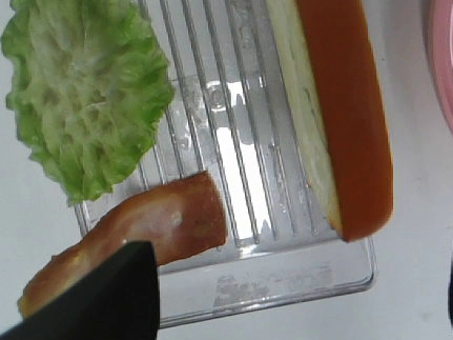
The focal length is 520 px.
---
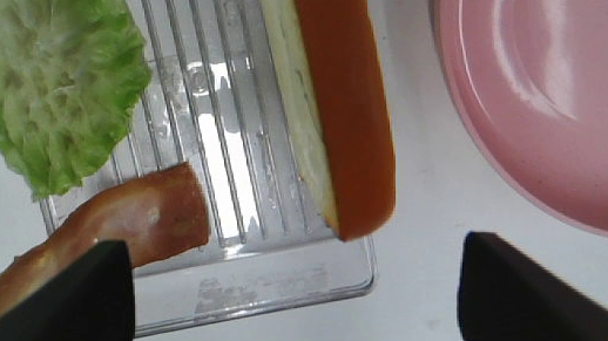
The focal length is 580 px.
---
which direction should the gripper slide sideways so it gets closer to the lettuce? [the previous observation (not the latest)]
left
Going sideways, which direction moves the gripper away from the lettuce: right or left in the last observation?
right
